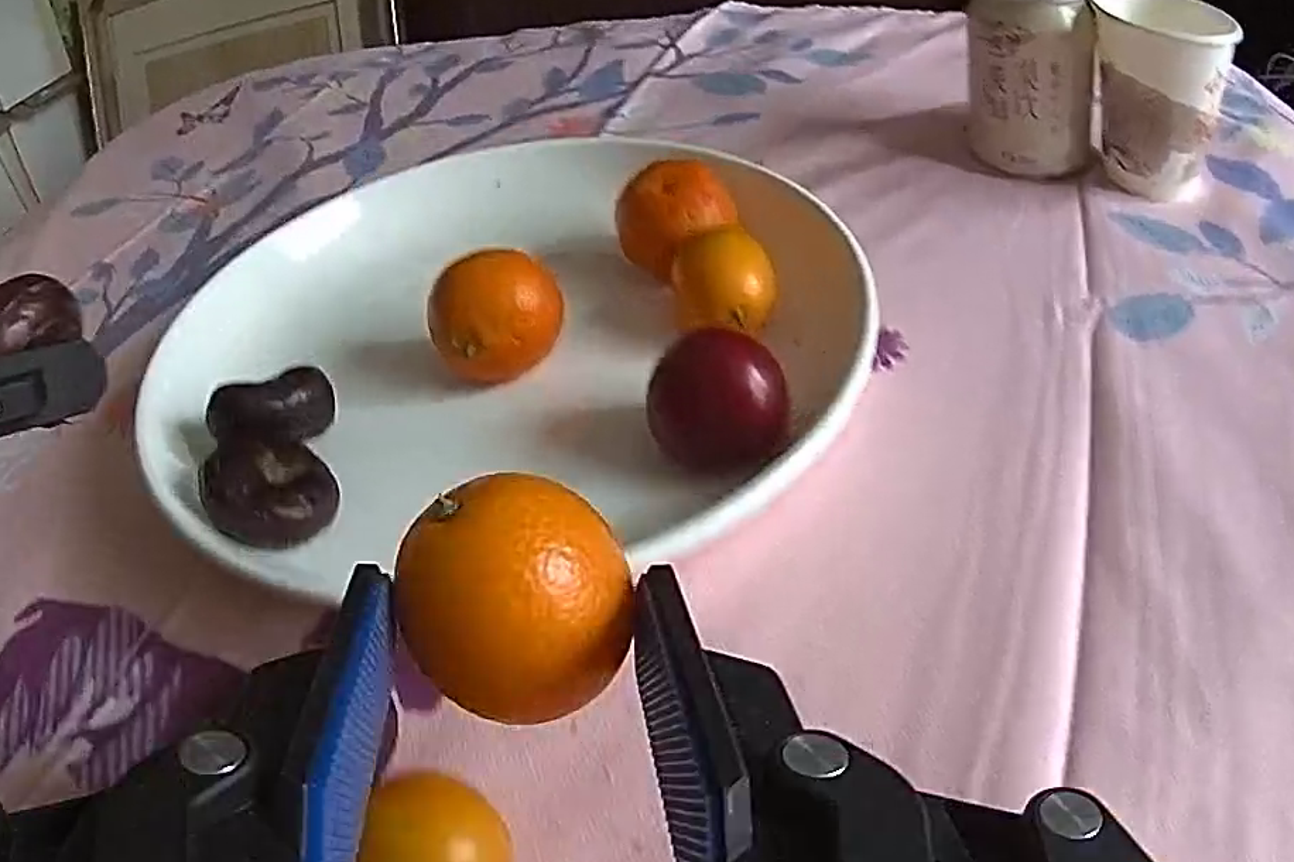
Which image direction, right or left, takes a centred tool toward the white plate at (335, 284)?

left

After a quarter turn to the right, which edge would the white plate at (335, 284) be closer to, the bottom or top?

top

